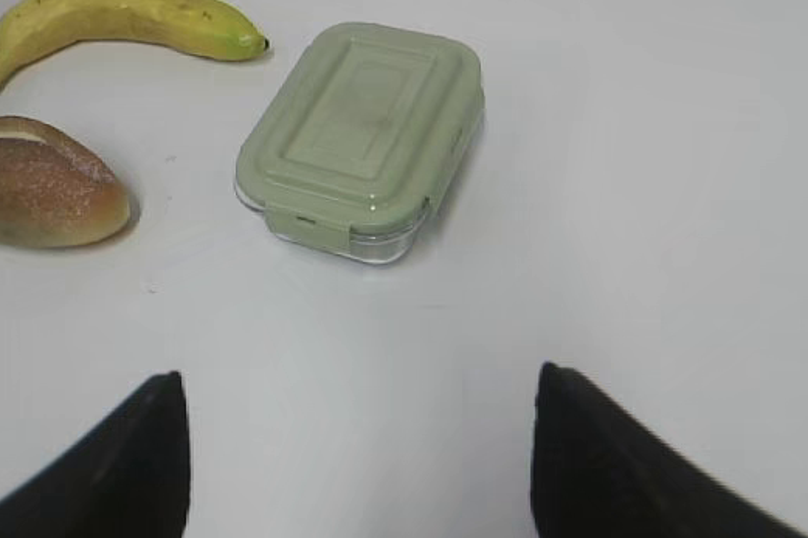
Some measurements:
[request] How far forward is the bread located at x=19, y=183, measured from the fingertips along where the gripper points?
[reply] 27.8 centimetres ahead.
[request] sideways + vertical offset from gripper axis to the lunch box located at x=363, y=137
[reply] Move 0.7 centimetres to the right and 2.7 centimetres down.
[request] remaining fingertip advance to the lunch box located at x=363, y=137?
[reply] That'd be 27.8 centimetres.
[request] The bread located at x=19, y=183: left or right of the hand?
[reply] Pretty sure it's left.
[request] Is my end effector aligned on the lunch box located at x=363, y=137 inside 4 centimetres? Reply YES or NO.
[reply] YES
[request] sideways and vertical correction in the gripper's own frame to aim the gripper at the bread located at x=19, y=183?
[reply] To center the bread located at x=19, y=183 on the tool axis, the gripper moves 16.8 centimetres to the left and 5.0 centimetres down.
